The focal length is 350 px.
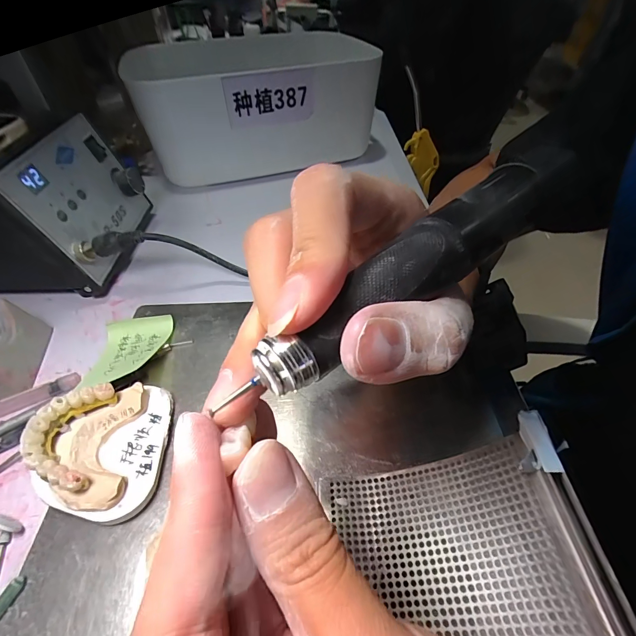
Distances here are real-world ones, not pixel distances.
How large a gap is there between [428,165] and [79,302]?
1.682ft

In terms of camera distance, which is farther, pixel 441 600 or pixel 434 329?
pixel 441 600

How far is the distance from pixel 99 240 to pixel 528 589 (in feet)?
1.087

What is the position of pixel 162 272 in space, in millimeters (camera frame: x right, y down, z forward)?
(-147, -43, 331)

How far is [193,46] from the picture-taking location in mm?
462

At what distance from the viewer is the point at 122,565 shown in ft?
0.575

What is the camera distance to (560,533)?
0.133m

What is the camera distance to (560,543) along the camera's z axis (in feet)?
0.432

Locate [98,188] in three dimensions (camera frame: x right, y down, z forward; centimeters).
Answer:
(-20.1, -11.8, 32.0)

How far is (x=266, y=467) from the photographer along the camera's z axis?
0.088 meters

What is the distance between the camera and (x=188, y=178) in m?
0.434

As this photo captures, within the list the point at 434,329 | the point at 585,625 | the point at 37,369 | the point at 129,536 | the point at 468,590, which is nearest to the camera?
the point at 434,329

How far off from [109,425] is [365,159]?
0.443m

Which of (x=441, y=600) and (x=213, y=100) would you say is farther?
(x=213, y=100)

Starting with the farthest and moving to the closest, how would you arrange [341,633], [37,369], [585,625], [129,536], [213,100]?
[213,100]
[37,369]
[129,536]
[585,625]
[341,633]

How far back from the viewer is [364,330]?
8.5 cm

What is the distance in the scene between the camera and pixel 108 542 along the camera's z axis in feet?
0.596

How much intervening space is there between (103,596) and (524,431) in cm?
20.9

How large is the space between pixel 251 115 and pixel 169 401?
1.070ft

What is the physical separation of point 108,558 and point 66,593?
2.0 cm

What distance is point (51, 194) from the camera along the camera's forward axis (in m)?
0.274

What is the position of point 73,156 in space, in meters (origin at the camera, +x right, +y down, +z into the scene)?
(-0.212, -0.140, 0.302)

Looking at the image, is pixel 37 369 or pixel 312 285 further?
pixel 37 369
